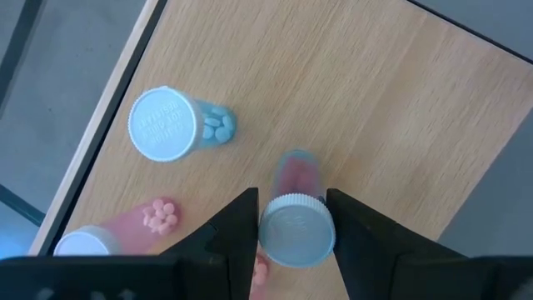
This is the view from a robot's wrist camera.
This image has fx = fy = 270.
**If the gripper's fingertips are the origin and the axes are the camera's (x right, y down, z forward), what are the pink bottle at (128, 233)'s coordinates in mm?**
(-73, 18, 11)

